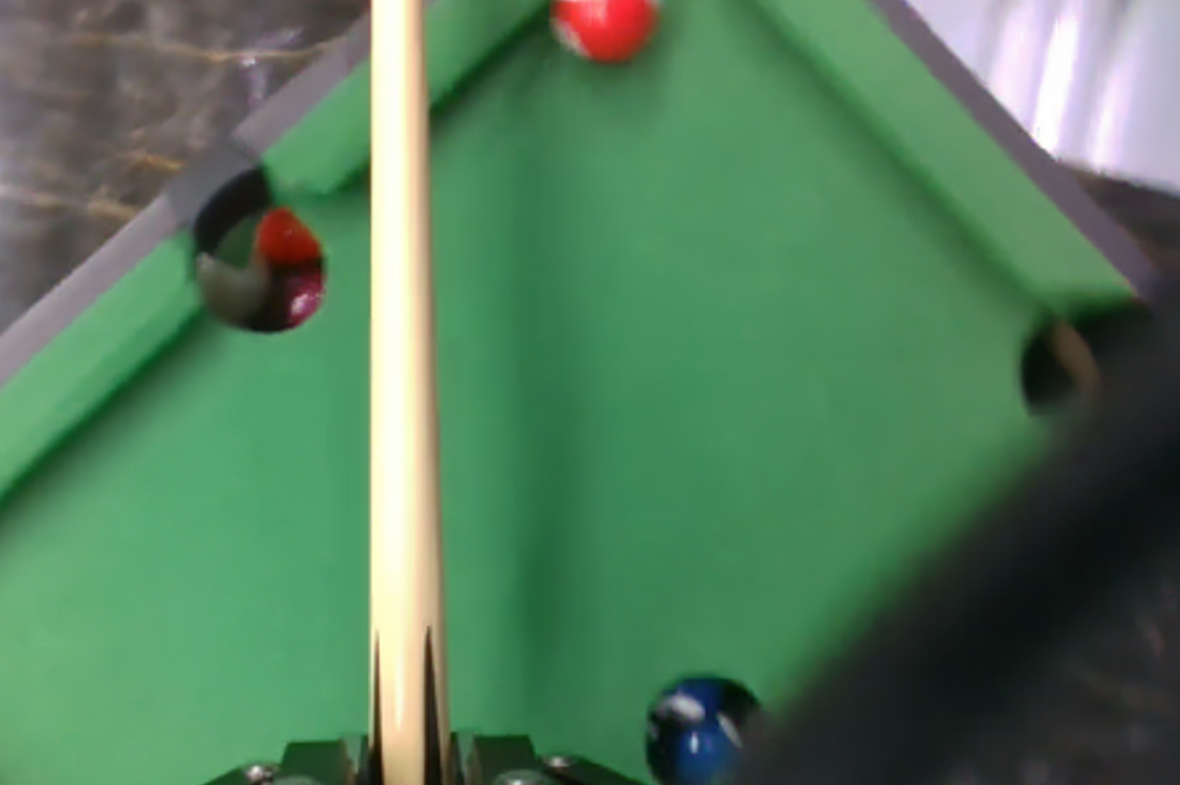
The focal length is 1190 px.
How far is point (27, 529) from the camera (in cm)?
30.8
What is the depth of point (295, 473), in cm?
31.5
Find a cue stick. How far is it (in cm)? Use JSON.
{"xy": [407, 598], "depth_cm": 17.1}
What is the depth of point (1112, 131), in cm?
39.6
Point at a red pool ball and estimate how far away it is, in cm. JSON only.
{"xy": [595, 14], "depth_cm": 30.9}
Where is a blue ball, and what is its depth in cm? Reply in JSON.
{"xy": [701, 714], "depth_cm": 32.7}
